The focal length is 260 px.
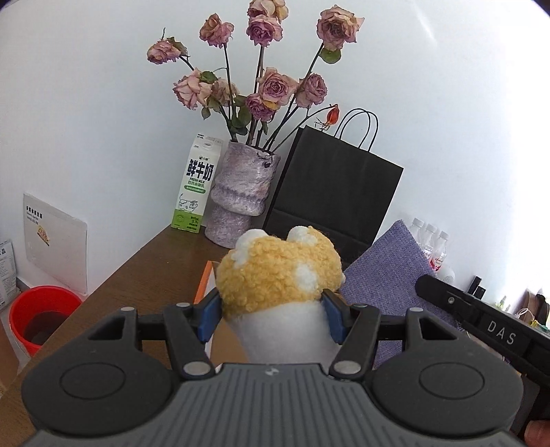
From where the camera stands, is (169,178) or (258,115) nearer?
(258,115)

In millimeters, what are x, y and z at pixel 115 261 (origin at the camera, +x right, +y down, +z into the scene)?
(-534, 105, 753)

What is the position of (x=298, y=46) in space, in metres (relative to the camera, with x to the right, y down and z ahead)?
(0.067, -0.485, 0.550)

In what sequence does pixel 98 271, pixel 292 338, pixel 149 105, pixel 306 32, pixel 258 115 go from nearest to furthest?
1. pixel 292 338
2. pixel 258 115
3. pixel 306 32
4. pixel 149 105
5. pixel 98 271

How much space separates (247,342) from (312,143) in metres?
0.497

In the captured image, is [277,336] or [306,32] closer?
[277,336]

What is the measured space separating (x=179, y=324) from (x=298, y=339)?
0.058 m

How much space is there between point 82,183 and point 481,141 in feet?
4.362

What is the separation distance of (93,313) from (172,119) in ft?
1.779

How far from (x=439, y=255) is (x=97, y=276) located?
1171mm

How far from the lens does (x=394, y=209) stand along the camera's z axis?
678 mm

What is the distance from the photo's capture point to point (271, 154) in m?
0.539

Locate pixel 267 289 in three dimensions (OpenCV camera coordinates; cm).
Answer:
(-0.3, 2.9, 12.3)

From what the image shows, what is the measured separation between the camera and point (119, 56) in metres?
0.549

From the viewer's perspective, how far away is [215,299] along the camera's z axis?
0.122 metres

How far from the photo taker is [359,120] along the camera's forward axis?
60.0 cm

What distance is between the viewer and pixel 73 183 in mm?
672

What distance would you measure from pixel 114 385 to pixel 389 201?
23.67 inches

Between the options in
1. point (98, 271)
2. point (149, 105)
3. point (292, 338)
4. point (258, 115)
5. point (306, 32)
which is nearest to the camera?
point (292, 338)

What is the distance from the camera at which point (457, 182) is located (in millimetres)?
645

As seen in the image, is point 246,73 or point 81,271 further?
point 81,271

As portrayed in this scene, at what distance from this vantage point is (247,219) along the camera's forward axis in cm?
60.2

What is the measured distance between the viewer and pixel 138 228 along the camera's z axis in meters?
0.716
